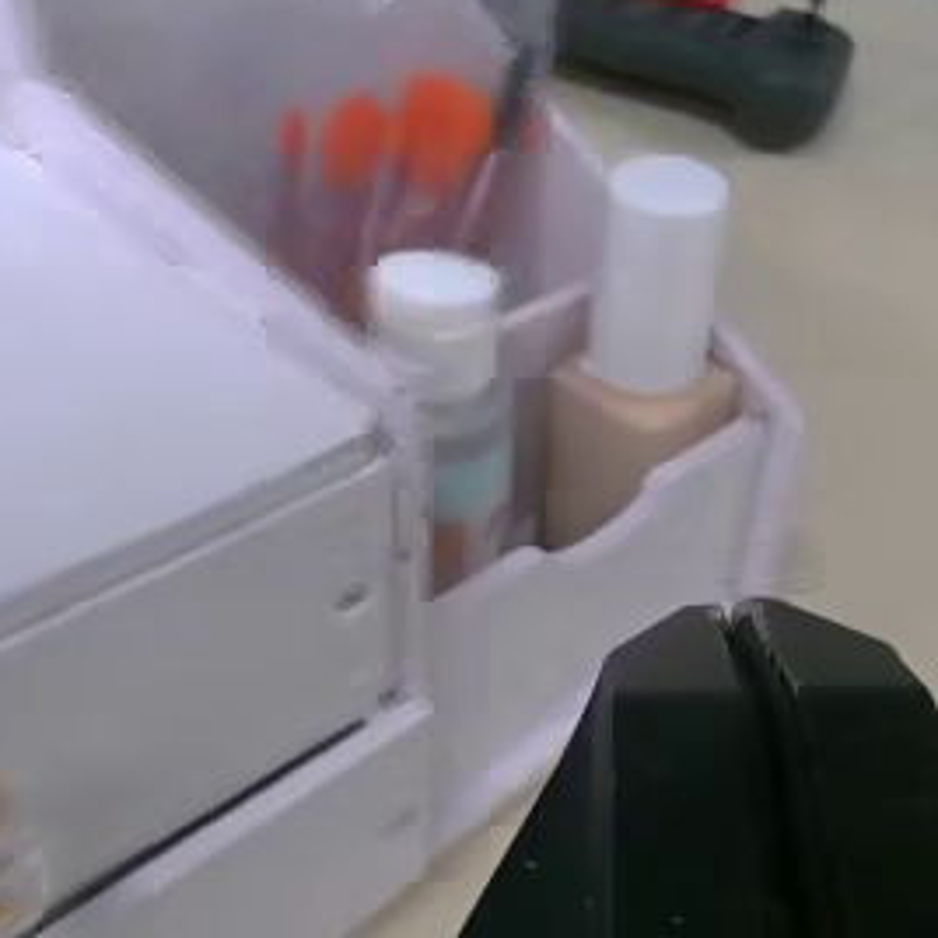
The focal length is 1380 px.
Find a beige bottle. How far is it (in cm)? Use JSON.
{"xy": [645, 390], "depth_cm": 29.5}
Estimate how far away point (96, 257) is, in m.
0.227
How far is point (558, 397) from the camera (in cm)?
29.4
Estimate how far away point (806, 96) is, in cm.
54.1
